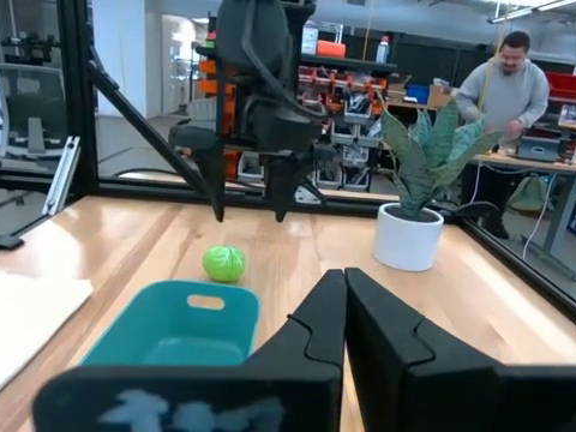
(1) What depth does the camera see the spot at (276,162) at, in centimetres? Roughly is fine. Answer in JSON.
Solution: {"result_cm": 45}
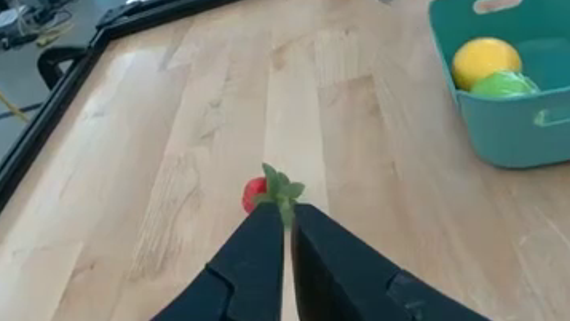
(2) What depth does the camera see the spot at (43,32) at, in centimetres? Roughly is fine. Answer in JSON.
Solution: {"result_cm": 397}
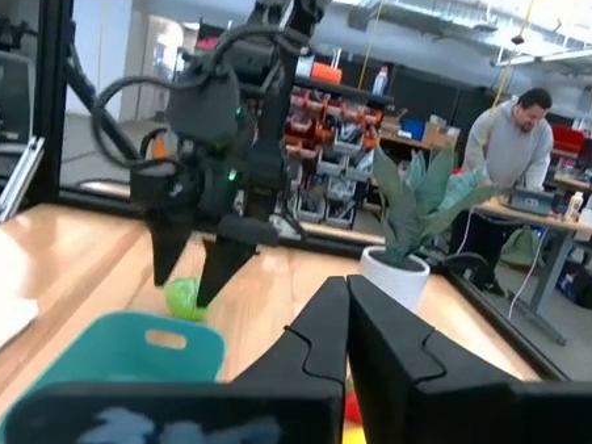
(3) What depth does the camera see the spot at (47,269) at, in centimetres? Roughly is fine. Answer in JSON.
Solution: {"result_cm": 52}
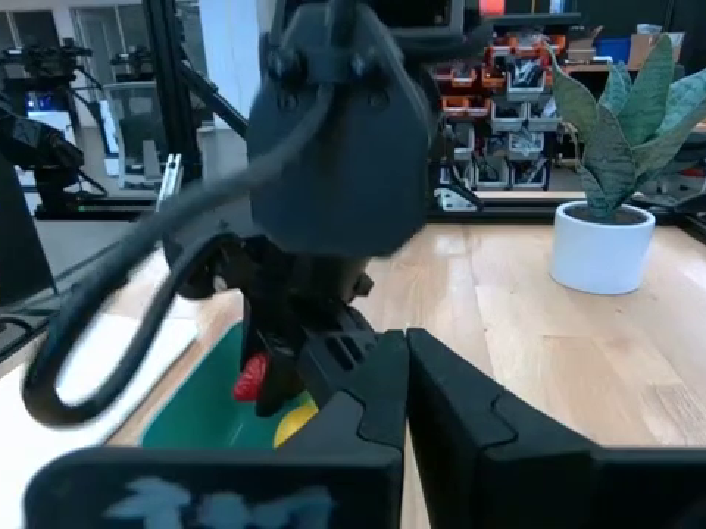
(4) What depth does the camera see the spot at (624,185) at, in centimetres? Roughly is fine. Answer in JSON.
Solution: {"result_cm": 48}
